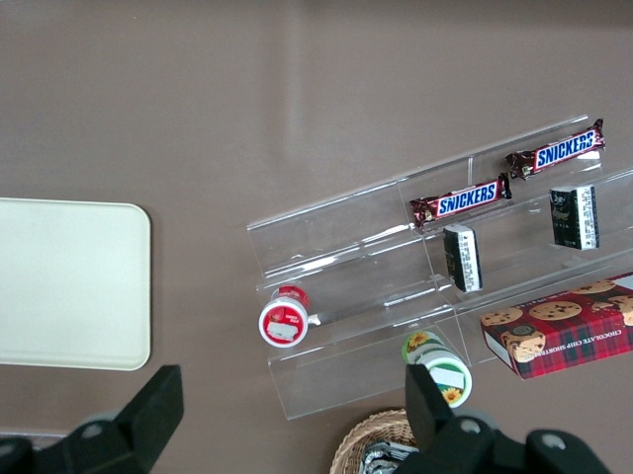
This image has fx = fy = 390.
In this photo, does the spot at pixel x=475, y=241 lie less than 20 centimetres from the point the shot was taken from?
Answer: No
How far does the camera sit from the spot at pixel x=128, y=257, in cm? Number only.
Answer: 59.7
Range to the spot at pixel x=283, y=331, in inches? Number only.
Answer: 17.2
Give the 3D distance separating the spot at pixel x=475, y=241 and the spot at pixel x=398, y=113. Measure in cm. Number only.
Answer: 23.1
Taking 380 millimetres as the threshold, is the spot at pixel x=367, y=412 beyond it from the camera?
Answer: Yes
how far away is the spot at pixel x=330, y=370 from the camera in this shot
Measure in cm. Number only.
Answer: 51.2
